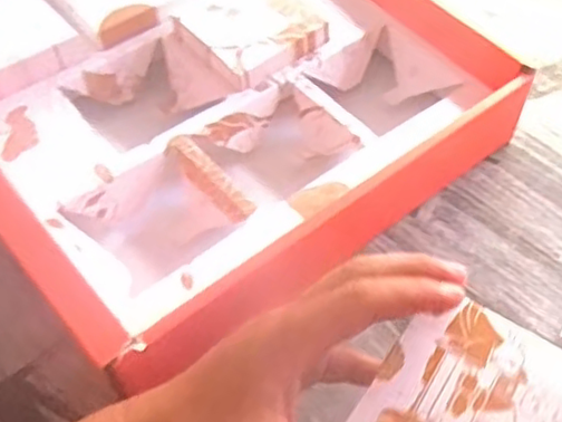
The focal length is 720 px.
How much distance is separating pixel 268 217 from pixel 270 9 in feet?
0.62

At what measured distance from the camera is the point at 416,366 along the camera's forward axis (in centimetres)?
32.3

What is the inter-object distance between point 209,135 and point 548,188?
9.69 inches

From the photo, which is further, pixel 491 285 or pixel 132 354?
pixel 491 285

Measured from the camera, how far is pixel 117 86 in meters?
0.56

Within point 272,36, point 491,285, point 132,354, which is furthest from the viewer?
point 272,36

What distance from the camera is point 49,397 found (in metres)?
0.43

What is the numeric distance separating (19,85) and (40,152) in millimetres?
67

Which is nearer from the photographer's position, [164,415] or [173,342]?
[164,415]

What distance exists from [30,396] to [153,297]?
0.09 m

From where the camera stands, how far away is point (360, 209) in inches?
17.23

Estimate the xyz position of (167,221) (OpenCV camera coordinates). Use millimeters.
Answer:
(-76, 7, 496)

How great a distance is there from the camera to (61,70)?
1.771ft

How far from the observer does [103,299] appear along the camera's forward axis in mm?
413

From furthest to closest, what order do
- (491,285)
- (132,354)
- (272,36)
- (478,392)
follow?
(272,36)
(491,285)
(132,354)
(478,392)

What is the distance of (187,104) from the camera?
55.3 cm

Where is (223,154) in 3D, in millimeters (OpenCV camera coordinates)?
(-40, -40, 518)

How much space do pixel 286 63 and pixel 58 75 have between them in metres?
0.17

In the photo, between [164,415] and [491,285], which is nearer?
[164,415]

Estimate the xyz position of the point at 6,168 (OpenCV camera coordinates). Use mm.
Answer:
(-180, -28, 492)

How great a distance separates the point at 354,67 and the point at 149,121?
0.527 ft

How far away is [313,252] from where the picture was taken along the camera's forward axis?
42.5cm

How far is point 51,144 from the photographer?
0.49 m
